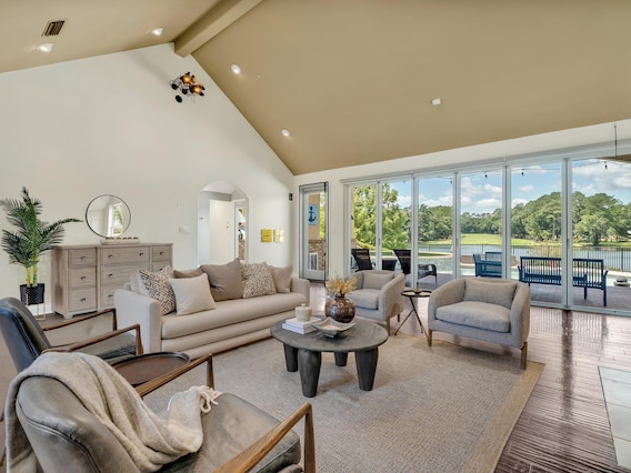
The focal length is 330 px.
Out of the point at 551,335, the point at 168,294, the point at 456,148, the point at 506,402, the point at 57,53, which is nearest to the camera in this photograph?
the point at 506,402

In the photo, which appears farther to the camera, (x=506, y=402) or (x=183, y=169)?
(x=183, y=169)

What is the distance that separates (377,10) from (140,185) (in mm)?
4735

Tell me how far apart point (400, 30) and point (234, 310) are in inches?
167

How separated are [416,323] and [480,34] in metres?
3.81

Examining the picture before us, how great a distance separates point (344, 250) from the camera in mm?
8000

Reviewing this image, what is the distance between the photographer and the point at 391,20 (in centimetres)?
449

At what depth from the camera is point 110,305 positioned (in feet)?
16.8

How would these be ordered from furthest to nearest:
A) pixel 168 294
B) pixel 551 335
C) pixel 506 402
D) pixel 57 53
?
pixel 57 53
pixel 551 335
pixel 168 294
pixel 506 402

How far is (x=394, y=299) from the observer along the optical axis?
410 centimetres

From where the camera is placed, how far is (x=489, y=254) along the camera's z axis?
6.03 meters

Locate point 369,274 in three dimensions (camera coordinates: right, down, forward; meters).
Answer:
(0.77, 0.55, 4.78)

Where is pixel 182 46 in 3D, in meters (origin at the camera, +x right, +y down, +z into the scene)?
(-2.41, -3.46, 6.07)

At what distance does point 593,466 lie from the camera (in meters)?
1.75

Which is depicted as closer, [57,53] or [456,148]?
[57,53]

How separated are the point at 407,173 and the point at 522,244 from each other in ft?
8.26

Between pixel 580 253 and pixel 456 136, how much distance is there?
9.02 ft

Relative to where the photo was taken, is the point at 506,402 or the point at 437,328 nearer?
the point at 506,402

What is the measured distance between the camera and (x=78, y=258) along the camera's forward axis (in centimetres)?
483

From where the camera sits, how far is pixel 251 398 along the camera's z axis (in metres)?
2.47

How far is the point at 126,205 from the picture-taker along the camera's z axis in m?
5.82

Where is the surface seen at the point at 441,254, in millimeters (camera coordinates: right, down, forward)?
(2493, 362, 6605)

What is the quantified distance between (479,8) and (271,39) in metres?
3.12
